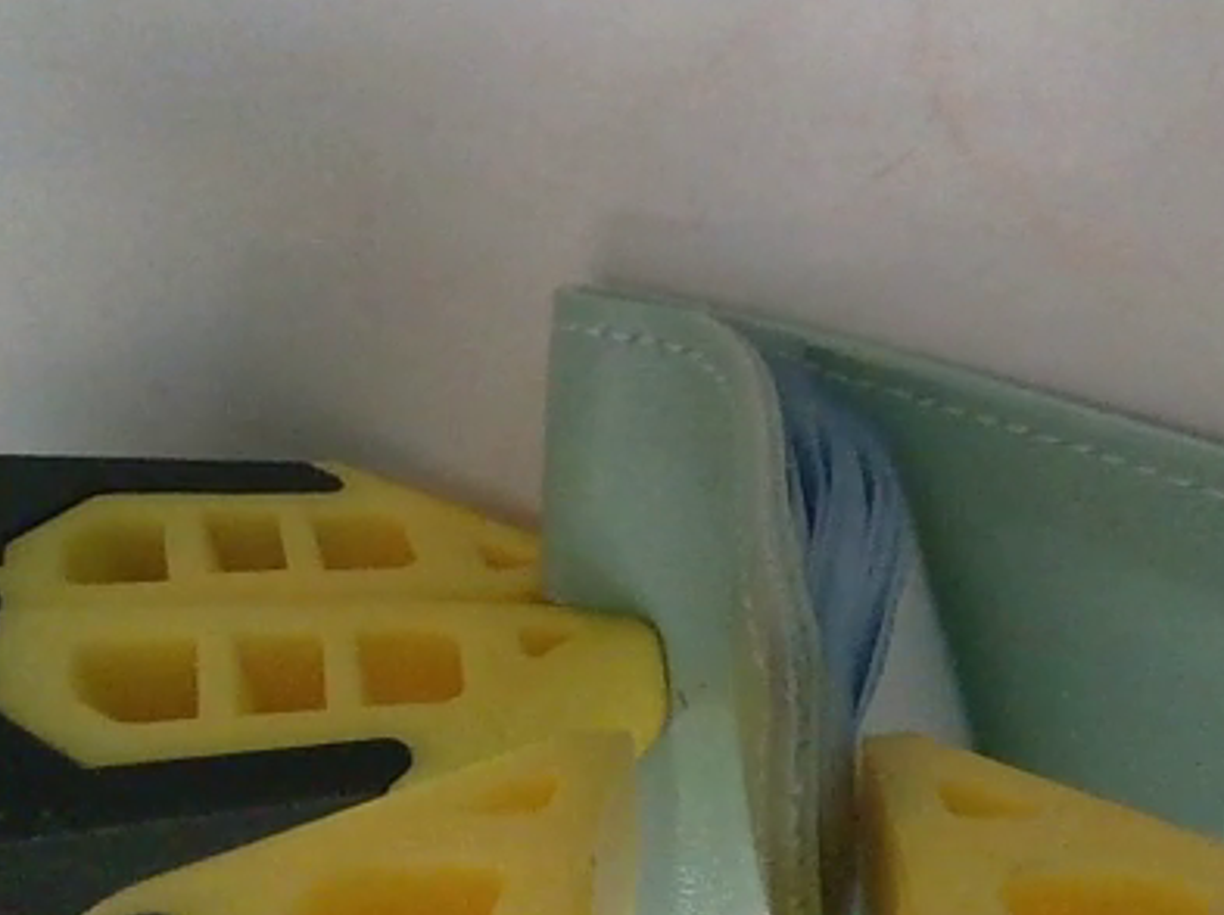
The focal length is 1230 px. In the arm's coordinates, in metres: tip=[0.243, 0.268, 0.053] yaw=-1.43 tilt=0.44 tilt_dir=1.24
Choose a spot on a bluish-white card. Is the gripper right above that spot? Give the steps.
Bluish-white card: pixel (854, 524)
Spot straight below the gripper: (769, 754)
Gap right in the picture ≈ -0.001 m
Gap up in the picture ≈ 0.010 m
Picture right, in the arm's axes = (cos(yaw), sin(yaw)) = (cos(-1.43), sin(-1.43)) = (0.140, -0.990)
Picture up, in the arm's axes = (-sin(yaw), cos(yaw)) = (0.990, 0.140)
Move = gap right × picture right + gap up × picture up = -0.001 × (0.140, -0.990) + 0.010 × (0.990, 0.140) = (0.010, 0.002) m
Target = tip + move = (0.243, 0.268) + (0.010, 0.002) = (0.253, 0.270) m
Length of the move = √(0.010² + 0.002²) = 0.010 m
Lined up (within 0.02 m)? 0.010 < 0.02, so yes
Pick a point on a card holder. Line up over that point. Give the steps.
Card holder: pixel (1141, 571)
Spot straight below the gripper: (769, 754)
Gap right in the picture ≈ 0.025 m
Gap up in the picture ≈ 0.006 m
Picture right, in the arm's axes = (cos(yaw), sin(yaw)) = (cos(-1.43), sin(-1.43)) = (0.140, -0.990)
Picture up, in the arm's axes = (-sin(yaw), cos(yaw)) = (0.990, 0.140)
Move = gap right × picture right + gap up × picture up = 0.025 × (0.140, -0.990) + 0.006 × (0.990, 0.140) = (0.009, -0.024) m
Target = tip + move = (0.243, 0.268) + (0.009, -0.024) = (0.252, 0.244) m
Length of the move = √(0.009² + (-0.024)²) = 0.026 m
Lined up already (within 0.02 m)? 0.026 ≥ 0.02, so no
